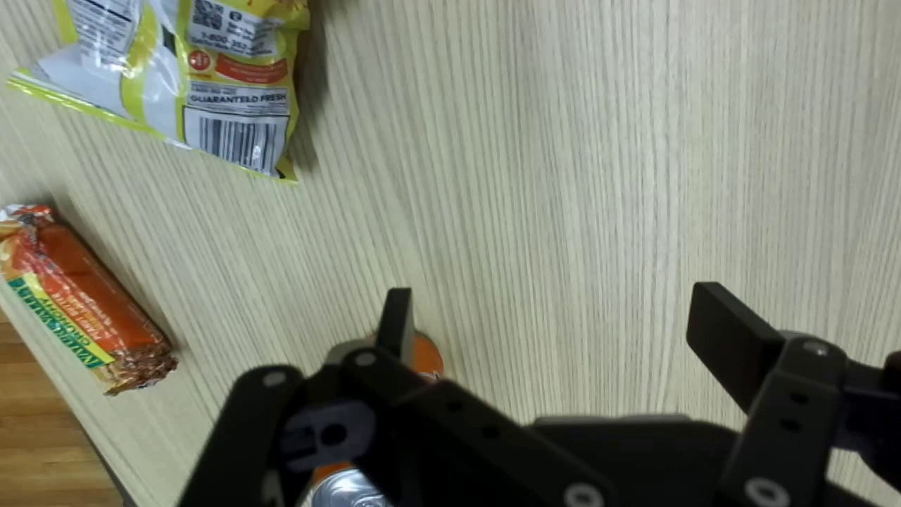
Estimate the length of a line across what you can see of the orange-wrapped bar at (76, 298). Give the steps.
Real size: about 4.6 cm
Edges: (45, 326), (108, 271)
Size in the image = sqrt((108 - 45)^2 + (326 - 271)^2) = 84 px
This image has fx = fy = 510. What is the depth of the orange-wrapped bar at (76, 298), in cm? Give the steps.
Depth = focal length * real size / size in the image = 510 * 4.6 / 84 = 27.9 cm
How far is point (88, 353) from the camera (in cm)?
30.1
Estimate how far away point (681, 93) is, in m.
0.248
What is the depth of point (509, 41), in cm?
24.0
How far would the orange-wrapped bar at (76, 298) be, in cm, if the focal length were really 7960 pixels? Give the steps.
Depth = focal length * real size / size in the image = 7960 * 4.6 / 84 = 435.9 cm
